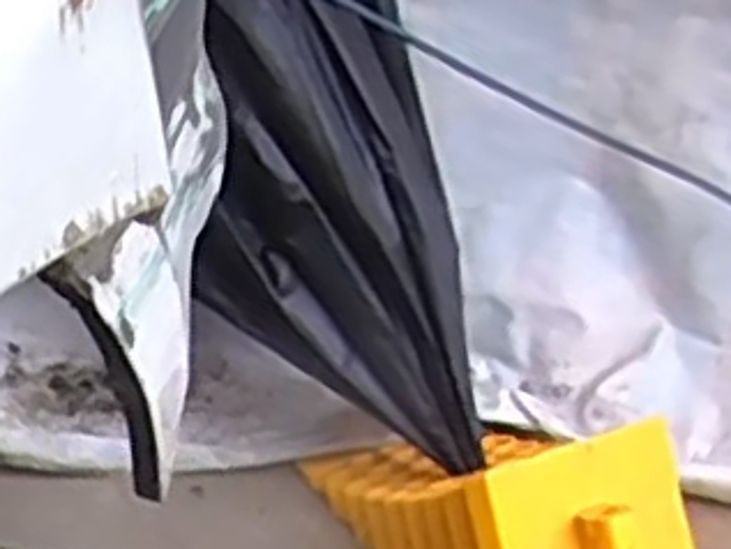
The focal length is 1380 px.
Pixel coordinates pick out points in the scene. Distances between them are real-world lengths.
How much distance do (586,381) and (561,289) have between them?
10.3 centimetres

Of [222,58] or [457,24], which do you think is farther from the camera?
[457,24]

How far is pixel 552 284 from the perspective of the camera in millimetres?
1512

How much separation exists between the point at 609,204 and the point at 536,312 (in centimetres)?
14.0

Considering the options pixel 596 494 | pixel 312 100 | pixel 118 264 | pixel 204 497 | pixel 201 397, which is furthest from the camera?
pixel 201 397

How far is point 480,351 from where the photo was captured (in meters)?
1.535

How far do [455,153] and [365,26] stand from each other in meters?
0.271

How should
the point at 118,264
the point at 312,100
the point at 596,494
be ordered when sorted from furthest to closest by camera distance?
1. the point at 312,100
2. the point at 596,494
3. the point at 118,264

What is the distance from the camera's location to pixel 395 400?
1.282 metres

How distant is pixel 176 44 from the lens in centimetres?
55.7

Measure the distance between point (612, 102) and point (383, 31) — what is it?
0.300 meters

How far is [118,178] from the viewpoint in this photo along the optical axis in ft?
0.747

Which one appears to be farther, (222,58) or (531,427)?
(531,427)

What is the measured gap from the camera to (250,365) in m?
1.565

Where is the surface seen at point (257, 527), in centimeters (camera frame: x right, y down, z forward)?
(-10.5, 24.6, 133.6)

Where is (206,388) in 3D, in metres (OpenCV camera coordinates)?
(-0.178, 0.128, 1.533)

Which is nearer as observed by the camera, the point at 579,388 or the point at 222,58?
the point at 222,58

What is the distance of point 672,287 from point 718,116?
183mm

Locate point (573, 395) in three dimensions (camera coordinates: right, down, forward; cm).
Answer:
(22.1, 13.0, 149.6)

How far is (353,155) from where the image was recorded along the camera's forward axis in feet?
4.104

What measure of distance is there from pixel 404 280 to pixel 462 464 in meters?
0.189

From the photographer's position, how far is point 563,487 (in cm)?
111.2

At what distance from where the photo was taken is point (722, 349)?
1.490 m
